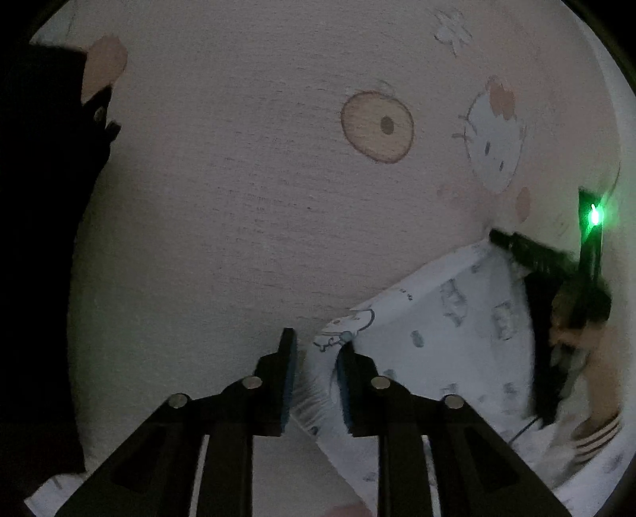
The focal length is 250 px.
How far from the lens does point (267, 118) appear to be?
11.0 centimetres

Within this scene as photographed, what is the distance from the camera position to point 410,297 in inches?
5.57

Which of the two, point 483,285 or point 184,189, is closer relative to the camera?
point 184,189

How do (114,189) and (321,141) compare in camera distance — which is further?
(321,141)

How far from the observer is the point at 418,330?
0.453 ft

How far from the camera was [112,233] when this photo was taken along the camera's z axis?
8.5 cm

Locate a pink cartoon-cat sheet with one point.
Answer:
(247,191)

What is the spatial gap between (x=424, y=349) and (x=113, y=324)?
0.561 ft

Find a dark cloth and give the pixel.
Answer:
(43,199)

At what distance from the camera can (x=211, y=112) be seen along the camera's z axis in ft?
0.326

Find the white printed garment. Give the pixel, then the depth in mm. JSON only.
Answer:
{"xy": [449, 318], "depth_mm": 150}

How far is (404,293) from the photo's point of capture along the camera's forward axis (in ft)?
0.461

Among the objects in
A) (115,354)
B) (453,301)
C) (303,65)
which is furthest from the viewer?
(453,301)

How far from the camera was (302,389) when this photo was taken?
10.6 centimetres

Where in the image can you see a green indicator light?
(594,217)

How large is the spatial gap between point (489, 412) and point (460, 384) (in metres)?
0.057

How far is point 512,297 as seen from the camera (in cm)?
18.0

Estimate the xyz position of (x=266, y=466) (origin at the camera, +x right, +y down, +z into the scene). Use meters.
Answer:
(-0.025, 0.097, 0.090)

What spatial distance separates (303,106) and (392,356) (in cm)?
14.9

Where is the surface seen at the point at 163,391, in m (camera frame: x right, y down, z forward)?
(-0.069, 0.055, 0.084)
